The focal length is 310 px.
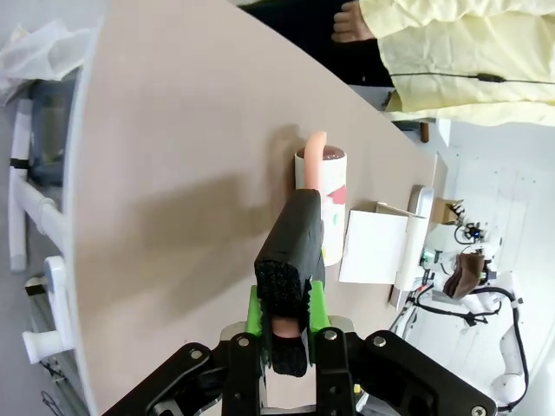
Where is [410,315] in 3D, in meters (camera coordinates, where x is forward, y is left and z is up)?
(2.582, -1.142, -0.825)

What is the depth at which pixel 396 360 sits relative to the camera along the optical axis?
0.093 meters

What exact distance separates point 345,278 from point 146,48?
1.234 feet

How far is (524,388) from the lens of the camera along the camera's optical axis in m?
0.787

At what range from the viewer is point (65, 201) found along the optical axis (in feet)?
0.386

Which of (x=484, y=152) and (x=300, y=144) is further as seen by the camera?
(x=484, y=152)

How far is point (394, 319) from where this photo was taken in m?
1.049

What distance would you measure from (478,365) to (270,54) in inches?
186.74

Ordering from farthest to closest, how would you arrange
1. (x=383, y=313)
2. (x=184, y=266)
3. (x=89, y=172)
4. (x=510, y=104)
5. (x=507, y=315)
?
(x=507, y=315)
(x=383, y=313)
(x=510, y=104)
(x=184, y=266)
(x=89, y=172)

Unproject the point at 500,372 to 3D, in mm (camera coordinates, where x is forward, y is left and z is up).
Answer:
(3267, -3019, -2059)

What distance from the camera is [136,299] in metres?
0.160

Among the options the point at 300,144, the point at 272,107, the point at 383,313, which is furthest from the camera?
the point at 383,313

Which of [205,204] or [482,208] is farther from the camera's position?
[482,208]

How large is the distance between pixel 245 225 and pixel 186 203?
6.1 cm

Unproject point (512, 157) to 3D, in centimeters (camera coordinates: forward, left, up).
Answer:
(325.2, -296.7, 86.9)

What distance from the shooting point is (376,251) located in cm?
42.2

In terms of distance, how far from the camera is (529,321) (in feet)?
10.277

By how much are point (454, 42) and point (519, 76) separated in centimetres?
15.5

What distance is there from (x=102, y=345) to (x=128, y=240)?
6.2 centimetres

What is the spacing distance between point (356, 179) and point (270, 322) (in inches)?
12.01

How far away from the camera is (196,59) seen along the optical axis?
0.507 ft

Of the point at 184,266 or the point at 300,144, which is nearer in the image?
the point at 184,266

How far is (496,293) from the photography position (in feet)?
3.345
